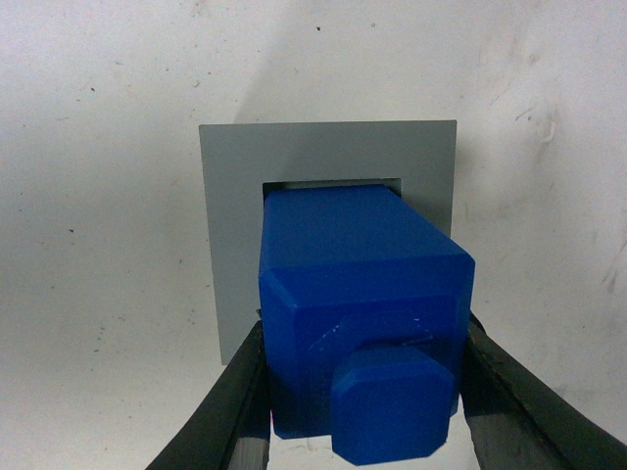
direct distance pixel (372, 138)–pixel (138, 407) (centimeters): 21.5
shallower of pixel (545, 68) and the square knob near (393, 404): square knob near (393, 404)
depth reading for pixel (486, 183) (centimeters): 23.2
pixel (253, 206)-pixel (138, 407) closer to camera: pixel (253, 206)
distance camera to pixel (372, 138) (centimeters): 13.8
